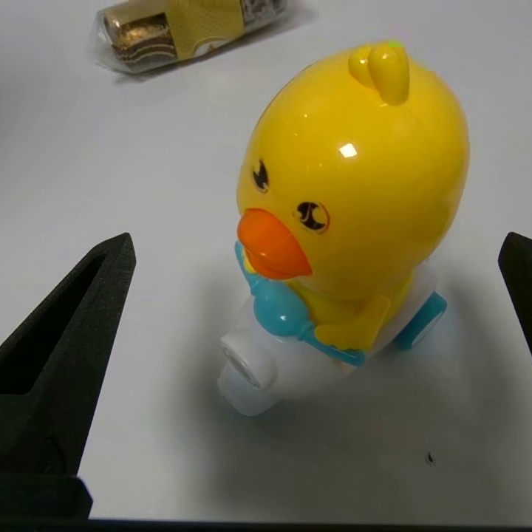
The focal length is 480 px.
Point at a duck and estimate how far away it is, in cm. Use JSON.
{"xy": [352, 192], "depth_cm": 9.6}
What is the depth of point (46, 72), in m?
0.299
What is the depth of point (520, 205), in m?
0.246
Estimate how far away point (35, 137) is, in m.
0.269
